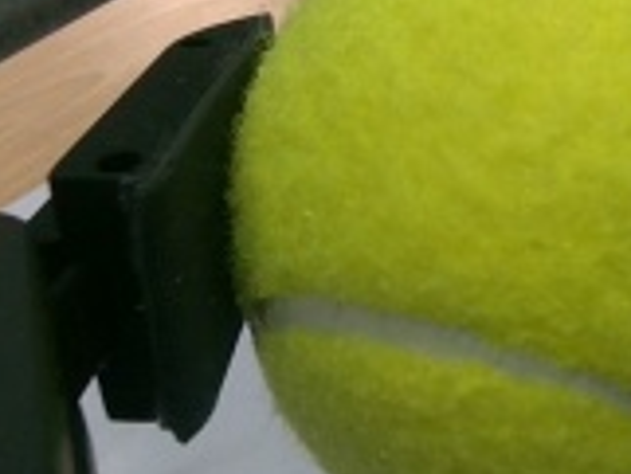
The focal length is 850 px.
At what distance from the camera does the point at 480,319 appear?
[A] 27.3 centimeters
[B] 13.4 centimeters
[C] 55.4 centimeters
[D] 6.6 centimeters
D
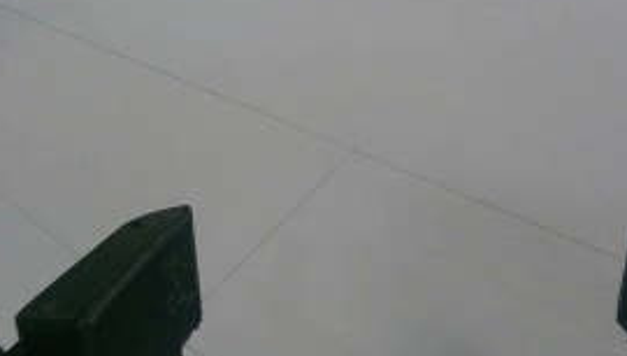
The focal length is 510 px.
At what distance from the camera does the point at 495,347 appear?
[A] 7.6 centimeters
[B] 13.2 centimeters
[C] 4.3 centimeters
B
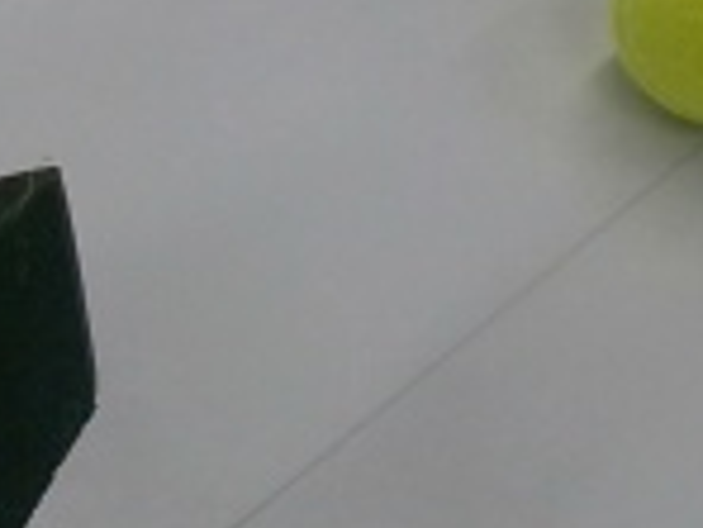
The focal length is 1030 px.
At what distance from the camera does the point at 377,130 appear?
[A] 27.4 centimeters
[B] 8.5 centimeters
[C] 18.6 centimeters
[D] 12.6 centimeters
A
